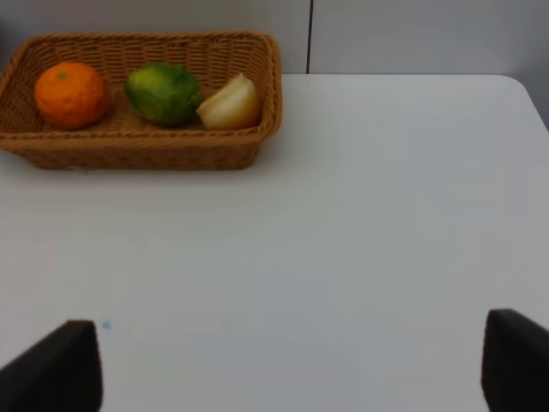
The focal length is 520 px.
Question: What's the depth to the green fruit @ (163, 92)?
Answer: It's roughly 53.4 cm from the lens.

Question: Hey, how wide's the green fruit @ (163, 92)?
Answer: I'd say 7.5 cm.

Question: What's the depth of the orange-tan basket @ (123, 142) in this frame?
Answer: It's roughly 48.2 cm from the lens.

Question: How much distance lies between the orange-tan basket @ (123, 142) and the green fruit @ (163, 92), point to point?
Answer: Just about 8.2 cm.

